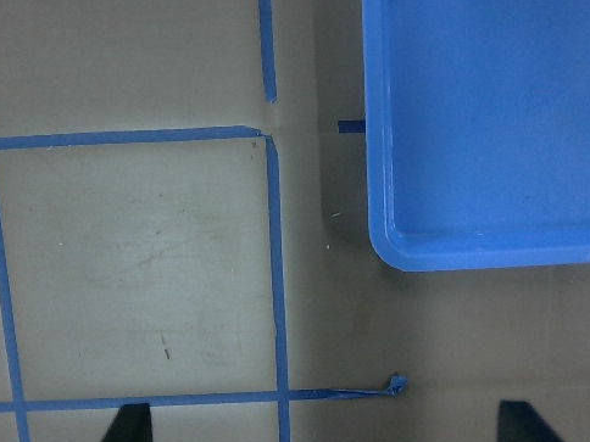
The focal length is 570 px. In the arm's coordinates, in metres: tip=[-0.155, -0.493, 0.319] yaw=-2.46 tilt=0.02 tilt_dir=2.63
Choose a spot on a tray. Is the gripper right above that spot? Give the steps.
Tray: pixel (517, 33)
Spot straight below the gripper: (298, 222)
Gap right in the image ≈ 0.180 m
Gap up in the image ≈ 0.152 m
Image right, in the arm's axes = (cos(yaw), sin(yaw)) = (cos(-2.46), sin(-2.46)) = (-0.777, -0.630)
Image up, in the arm's axes = (-sin(yaw), cos(yaw)) = (0.630, -0.777)
Move = gap right · image right + gap up · image up = 0.180 · (-0.777, -0.630) + 0.152 · (0.630, -0.777) = (-0.044, -0.232) m
New position = tip + move = (-0.155, -0.493) + (-0.044, -0.232) = (-0.199, -0.725) m
Length of the move = √((-0.044)² + (-0.232)²) = 0.236 m
Lined up (within 0.02 m)? 0.236 ≥ 0.02, so no
